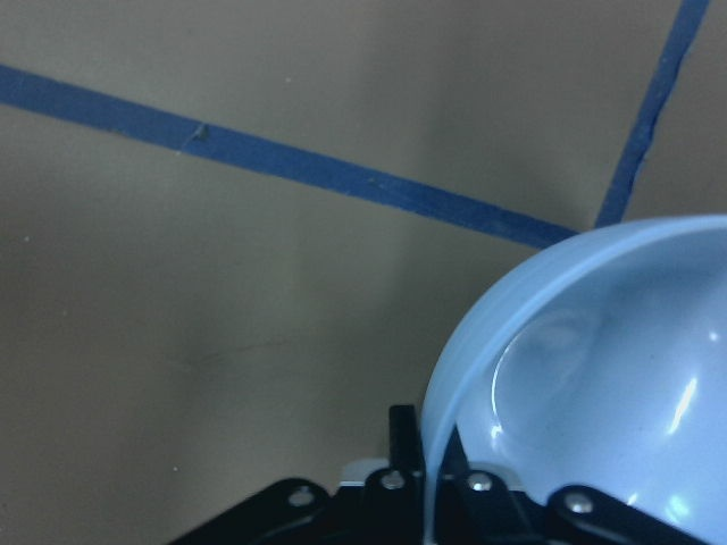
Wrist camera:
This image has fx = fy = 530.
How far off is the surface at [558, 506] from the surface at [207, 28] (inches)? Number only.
6.1
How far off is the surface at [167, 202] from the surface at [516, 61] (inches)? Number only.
4.8
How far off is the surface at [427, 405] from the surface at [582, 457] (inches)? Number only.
2.8
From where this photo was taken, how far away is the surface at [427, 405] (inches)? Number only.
6.0
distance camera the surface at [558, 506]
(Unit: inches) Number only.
4.2
